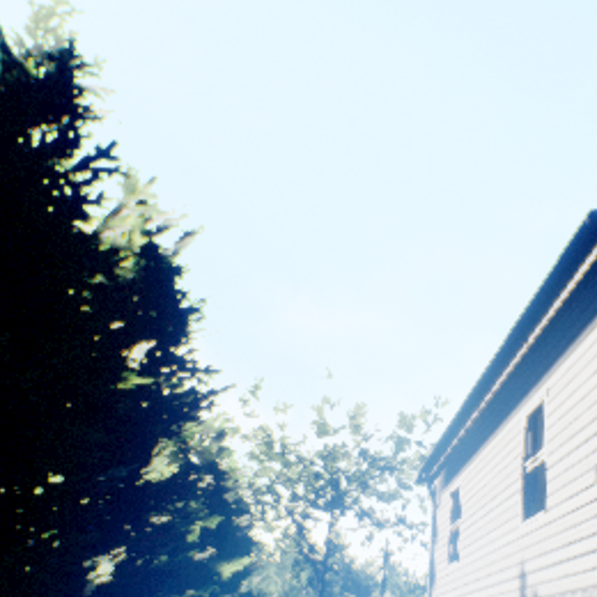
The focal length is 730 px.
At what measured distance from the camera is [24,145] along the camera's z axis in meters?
9.61

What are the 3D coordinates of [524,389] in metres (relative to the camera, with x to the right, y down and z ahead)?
(3.10, 1.22, 9.72)

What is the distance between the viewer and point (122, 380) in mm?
9185

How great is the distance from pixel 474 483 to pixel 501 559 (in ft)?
8.36

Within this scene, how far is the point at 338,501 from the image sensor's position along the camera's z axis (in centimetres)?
5007

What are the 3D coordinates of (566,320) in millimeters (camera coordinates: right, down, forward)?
(3132, 247, 8386)

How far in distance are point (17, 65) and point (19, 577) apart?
18.4 ft

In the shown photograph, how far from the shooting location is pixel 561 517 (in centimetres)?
740

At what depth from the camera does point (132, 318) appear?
45.8 feet

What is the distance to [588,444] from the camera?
6964 millimetres

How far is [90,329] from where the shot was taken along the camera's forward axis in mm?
9300

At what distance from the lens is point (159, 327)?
592 inches

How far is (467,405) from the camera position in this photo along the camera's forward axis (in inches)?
455

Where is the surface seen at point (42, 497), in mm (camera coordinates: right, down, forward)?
(-2489, 2001, 7491)
